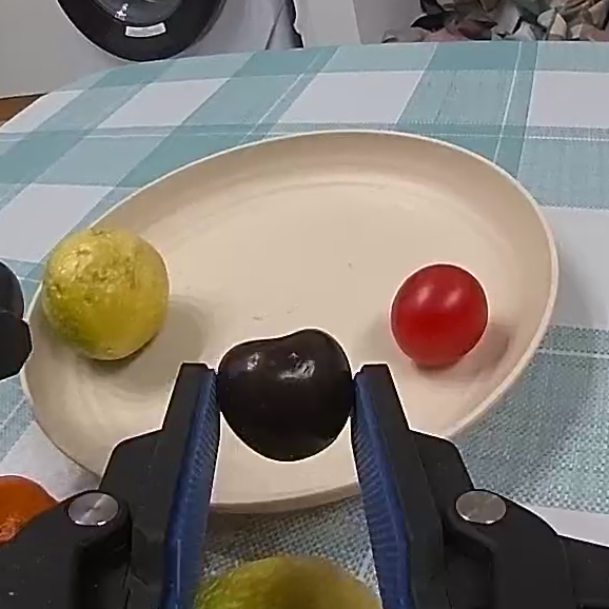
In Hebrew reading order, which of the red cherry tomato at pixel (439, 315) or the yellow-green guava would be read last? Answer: The yellow-green guava
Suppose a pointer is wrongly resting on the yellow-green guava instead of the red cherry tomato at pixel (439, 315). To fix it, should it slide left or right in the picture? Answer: Right
